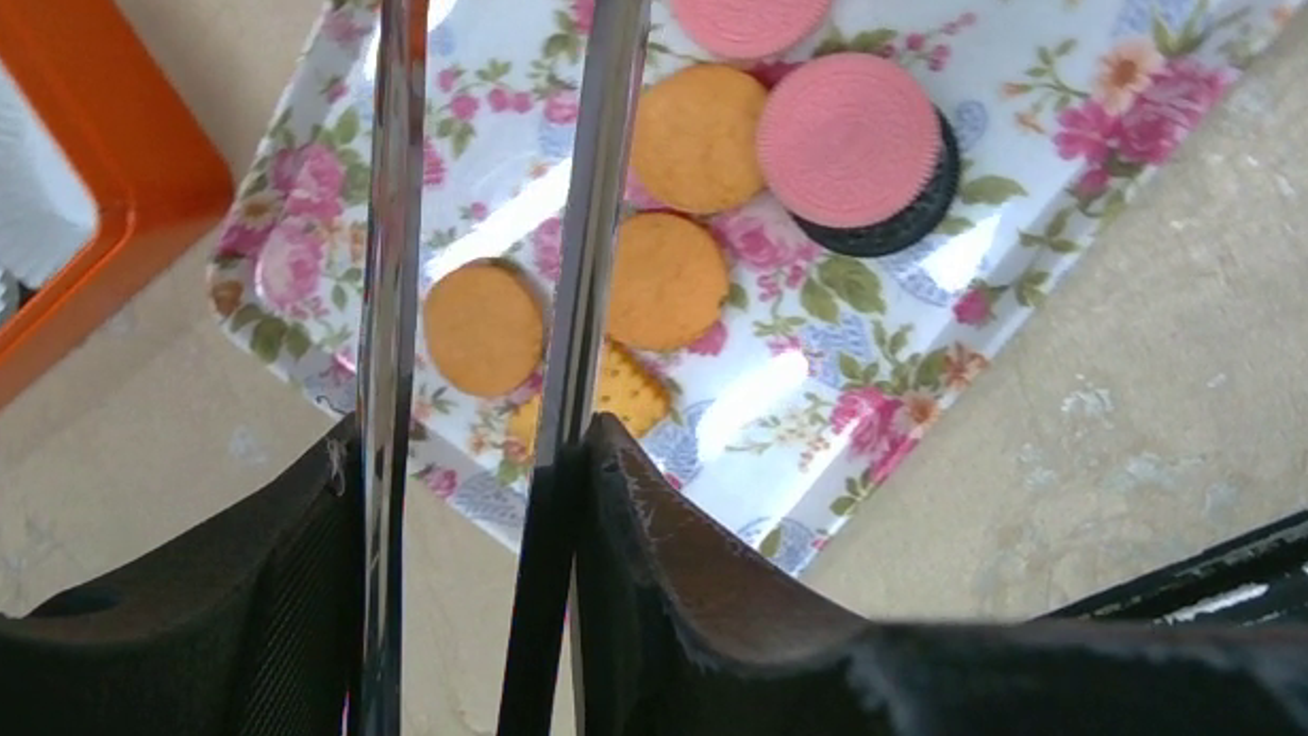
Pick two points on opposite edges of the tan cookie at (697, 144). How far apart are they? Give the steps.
True size ≈ 4.0 cm
Endpoints: (694, 211), (701, 67)
Apparent size = sqrt((701 - 694)^2 + (211 - 67)^2) = 144 px
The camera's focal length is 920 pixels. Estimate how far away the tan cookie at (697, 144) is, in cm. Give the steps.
Depth = focal length * true size / apparent size = 920 * 4.0 / 144 = 25.6 cm
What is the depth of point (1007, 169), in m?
0.241
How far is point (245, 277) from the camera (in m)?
0.318
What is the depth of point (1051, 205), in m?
0.239
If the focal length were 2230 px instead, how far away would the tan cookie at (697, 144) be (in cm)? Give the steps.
Depth = focal length * true size / apparent size = 2230 * 4.0 / 144 = 61.9 cm
